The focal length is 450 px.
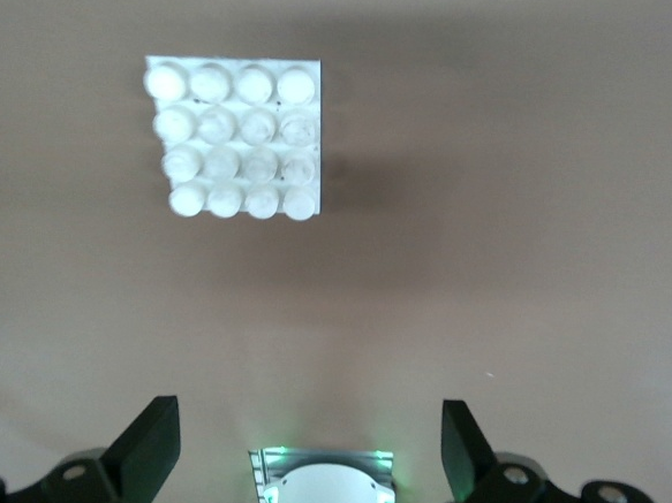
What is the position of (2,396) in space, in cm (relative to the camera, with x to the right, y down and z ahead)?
(-41.8, 18.2, 56.5)

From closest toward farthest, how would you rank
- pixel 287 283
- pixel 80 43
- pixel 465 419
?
pixel 465 419
pixel 80 43
pixel 287 283

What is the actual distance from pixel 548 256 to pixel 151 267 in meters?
0.39

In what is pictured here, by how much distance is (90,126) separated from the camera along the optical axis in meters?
0.37

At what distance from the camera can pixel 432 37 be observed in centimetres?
31.9

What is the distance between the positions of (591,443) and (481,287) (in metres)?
0.32

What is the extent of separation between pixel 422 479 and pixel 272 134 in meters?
0.53

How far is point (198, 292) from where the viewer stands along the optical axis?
0.46 metres

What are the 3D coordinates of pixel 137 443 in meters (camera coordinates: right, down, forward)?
(-0.054, 0.052, 0.121)

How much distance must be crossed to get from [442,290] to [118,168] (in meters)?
0.32

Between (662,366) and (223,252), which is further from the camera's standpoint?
(662,366)

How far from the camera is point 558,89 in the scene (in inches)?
13.14

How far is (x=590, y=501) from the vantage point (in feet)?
0.31

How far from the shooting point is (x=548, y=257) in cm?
41.8

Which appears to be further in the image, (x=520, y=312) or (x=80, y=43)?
(x=520, y=312)

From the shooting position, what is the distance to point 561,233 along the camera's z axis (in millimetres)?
403

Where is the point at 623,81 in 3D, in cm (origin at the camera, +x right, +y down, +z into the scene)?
(21.7, -12.9, 32.8)

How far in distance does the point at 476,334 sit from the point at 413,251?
0.13 m

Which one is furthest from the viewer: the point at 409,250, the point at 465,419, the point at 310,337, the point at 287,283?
the point at 310,337

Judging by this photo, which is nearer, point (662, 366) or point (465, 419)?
point (465, 419)

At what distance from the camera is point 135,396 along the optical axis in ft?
1.82

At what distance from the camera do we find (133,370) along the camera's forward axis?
52.8cm

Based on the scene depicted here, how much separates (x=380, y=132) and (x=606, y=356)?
361mm
